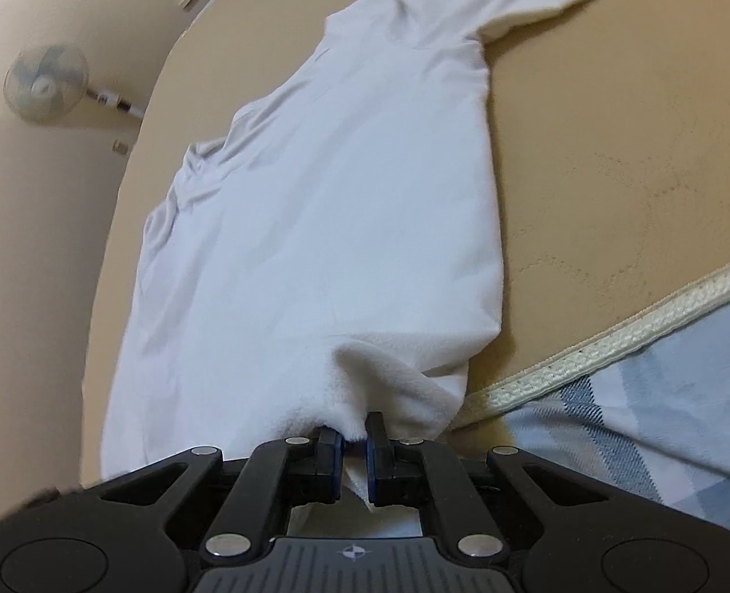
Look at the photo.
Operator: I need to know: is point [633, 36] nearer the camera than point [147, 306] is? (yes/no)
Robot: Yes
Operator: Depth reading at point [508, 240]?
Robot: Close to 0.231 m.
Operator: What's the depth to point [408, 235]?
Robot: About 0.266 m from the camera.
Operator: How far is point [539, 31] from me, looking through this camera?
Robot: Around 0.255 m.
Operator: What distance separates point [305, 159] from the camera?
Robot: Approximately 0.371 m.
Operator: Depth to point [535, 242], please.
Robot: Maybe 0.220 m.
